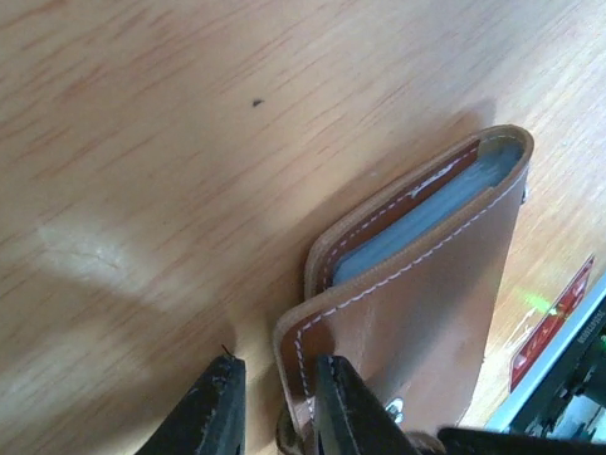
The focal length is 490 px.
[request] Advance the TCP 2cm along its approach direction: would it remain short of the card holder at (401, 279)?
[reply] no
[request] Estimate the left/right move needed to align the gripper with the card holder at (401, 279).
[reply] 2.4cm to the right
